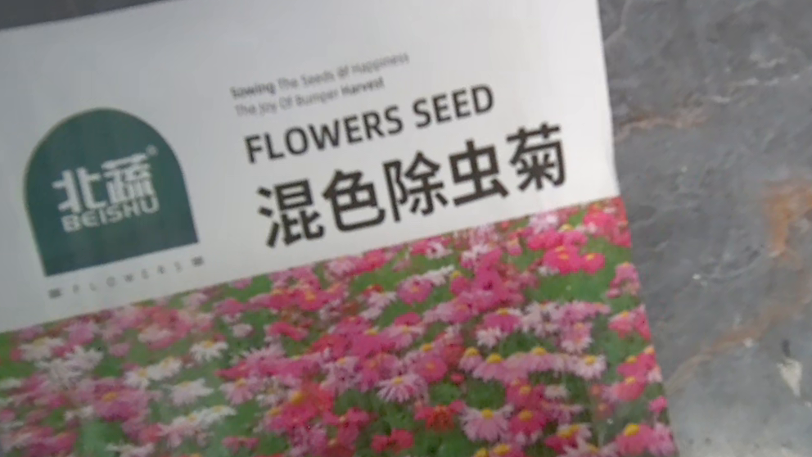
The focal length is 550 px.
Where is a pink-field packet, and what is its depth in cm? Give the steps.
Location: (278, 207)
Edges: (5, 454), (649, 340)
Span in the image = sqrt((649 - 5)**2 + (454 - 340)**2) = 654 px
Real span ~ 11.1 cm
Distance from the camera = focal length * real span / span in the image = 550 * 11.1 / 654 = 9.3 cm
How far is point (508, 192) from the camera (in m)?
0.096
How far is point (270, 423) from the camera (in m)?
0.094
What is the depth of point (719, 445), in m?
0.105
